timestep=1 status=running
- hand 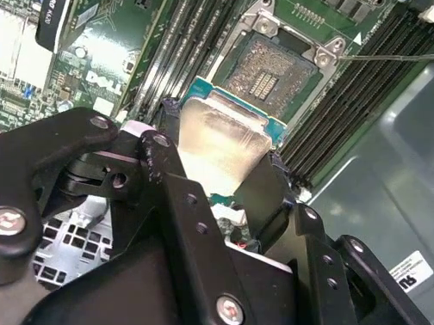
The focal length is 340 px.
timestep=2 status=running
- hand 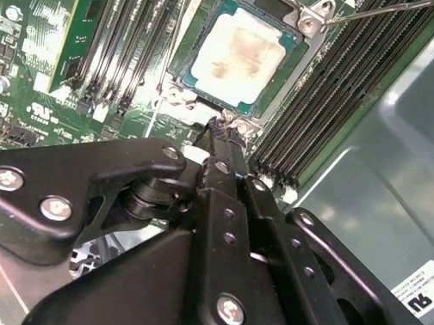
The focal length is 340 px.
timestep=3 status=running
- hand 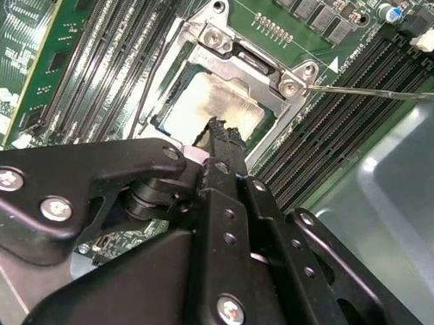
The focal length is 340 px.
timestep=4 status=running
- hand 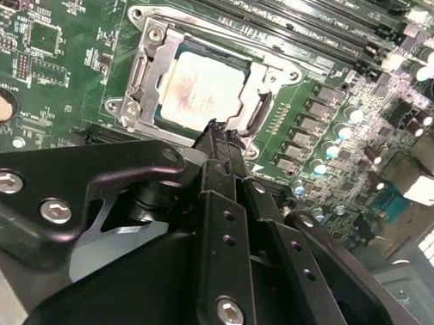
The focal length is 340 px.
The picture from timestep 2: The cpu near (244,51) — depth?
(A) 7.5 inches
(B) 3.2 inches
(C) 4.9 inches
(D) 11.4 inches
(A)
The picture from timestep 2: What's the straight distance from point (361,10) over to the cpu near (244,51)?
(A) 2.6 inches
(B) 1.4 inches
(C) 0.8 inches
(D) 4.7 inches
(A)
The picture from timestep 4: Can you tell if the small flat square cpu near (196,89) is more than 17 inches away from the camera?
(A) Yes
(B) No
(B)
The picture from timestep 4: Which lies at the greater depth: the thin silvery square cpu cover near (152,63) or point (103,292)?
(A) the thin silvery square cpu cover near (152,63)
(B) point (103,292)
(A)
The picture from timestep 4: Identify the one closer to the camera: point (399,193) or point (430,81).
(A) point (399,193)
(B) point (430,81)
(B)
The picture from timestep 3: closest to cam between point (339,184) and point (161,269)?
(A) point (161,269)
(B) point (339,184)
(A)
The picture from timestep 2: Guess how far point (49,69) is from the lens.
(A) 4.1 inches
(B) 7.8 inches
(B)
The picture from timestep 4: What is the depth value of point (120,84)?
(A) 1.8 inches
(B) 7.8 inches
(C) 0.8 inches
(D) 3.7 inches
(B)
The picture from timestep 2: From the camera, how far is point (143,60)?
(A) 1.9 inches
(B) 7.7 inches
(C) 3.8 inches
(B)
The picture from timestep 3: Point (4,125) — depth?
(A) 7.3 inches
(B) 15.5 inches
(A)
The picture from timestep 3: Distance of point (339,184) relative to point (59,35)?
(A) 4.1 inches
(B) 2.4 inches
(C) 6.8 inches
(C)
